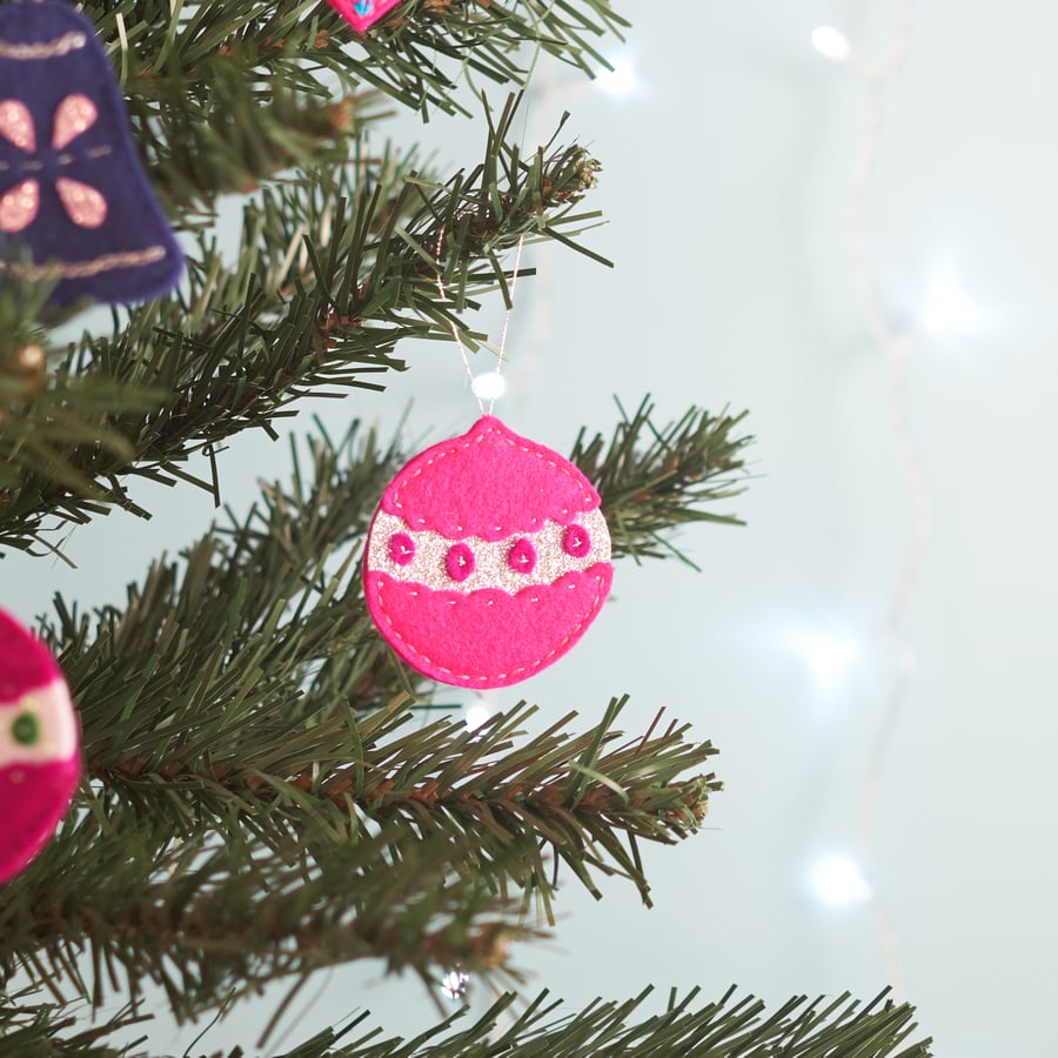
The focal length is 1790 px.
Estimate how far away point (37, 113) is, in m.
0.362
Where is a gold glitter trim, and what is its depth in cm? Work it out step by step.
Position in the image: (484, 556)
Endpoints: (367, 558), (609, 551)
Apparent size = sqrt((609 - 367)**2 + (558 - 551)**2) = 242 px
True size ~ 6.9 cm
Depth = focal length * true size / apparent size = 1790 * 6.9 / 242 = 51.0 cm
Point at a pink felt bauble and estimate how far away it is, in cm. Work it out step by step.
Position in the image: (486, 558)
Endpoints: (439, 678), (533, 441)
Apparent size = sqrt((533 - 439)**2 + (678 - 441)**2) = 255 px
True size ~ 7.3 cm
Depth = focal length * true size / apparent size = 1790 * 7.3 / 255 = 51.2 cm
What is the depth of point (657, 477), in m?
0.555
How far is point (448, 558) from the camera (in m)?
0.509
